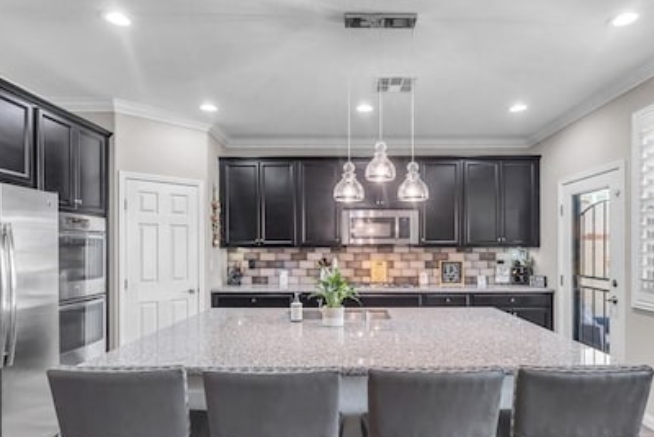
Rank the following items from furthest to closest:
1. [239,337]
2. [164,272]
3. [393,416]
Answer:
1. [164,272]
2. [239,337]
3. [393,416]

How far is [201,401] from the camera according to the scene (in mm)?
2263

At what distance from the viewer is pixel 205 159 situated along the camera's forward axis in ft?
17.1

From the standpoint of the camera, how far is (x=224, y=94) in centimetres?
427

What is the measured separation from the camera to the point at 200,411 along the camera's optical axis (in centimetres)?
219

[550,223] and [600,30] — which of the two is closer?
[600,30]

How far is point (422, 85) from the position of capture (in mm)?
3984

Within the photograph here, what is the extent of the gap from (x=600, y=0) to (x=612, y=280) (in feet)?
7.44

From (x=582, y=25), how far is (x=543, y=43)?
11.3 inches

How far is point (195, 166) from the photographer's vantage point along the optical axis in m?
5.14

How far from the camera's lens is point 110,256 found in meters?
4.52

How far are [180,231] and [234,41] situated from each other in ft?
7.36

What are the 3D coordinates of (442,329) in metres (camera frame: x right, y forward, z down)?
(0.61, 2.65, 0.58)

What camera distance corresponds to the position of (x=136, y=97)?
14.5 feet

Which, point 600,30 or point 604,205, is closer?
point 600,30

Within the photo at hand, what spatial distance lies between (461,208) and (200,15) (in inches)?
145

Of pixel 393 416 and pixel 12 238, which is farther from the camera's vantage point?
pixel 12 238

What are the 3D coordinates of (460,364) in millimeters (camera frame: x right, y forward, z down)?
(480, 1805, 524)

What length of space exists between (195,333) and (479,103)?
312cm

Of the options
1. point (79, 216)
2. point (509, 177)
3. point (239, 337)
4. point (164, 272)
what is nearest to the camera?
point (239, 337)

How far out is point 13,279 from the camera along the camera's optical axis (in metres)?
2.92

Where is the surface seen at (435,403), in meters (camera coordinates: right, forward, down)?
(0.34, 1.58, 0.58)

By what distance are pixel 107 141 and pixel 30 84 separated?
2.20ft
